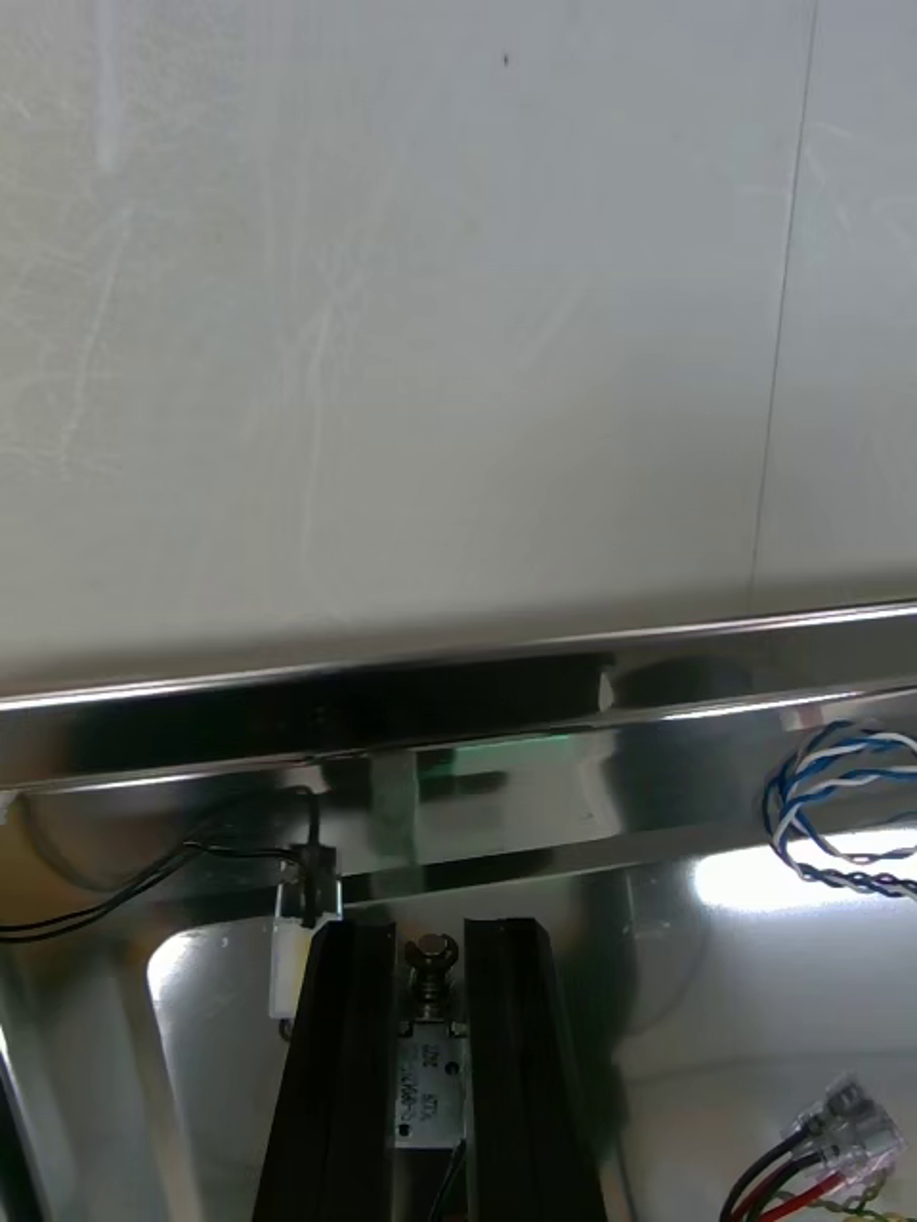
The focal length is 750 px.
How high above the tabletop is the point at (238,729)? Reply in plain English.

Its height is 0.032 metres.

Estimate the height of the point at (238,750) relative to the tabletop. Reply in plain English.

Its height is 0.032 metres.

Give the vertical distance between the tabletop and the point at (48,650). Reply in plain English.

It's 0.000 metres up.

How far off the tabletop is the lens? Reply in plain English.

The camera is at 0.116 metres.

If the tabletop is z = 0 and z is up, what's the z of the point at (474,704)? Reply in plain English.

Its height is 0.032 metres.

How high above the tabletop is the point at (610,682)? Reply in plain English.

Its height is 0.032 metres.

